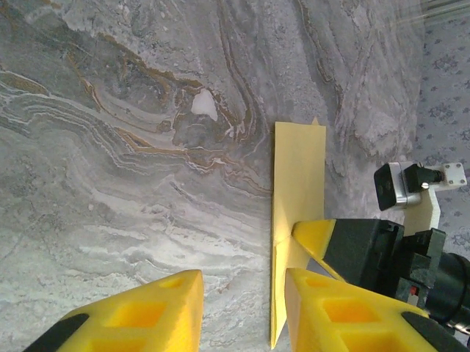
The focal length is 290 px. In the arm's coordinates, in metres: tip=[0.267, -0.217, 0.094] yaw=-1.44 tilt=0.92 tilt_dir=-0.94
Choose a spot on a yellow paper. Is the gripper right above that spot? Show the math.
Yellow paper: at (299, 143)
Going straight down, the gripper lands at: (122, 239)
Offset right in the picture: about 0.168 m
Offset up in the picture: about 0.057 m
Picture right, in the arm's axes = (cos(yaw), sin(yaw)) = (cos(-1.44), sin(-1.44)) = (0.130, -0.991)
Picture up, in the arm's axes = (-sin(yaw), cos(yaw)) = (0.991, 0.130)
Move = offset right * picture right + offset up * picture up = 0.168 * (0.130, -0.991) + 0.057 * (0.991, 0.130) = (0.078, -0.159) m
Target = tip + move = (0.267, -0.217) + (0.078, -0.159) = (0.345, -0.376) m
Length of the move = sqrt(0.078^2 + (-0.159)^2) = 0.177 m
Lined up (within 0.02 m)? 0.177 >= 0.02, so no
